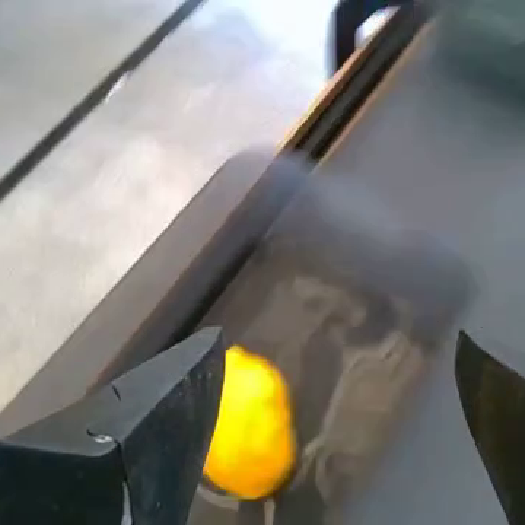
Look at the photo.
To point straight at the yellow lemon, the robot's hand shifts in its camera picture down.
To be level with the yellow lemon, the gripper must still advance 3 inches.
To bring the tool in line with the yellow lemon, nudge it left.
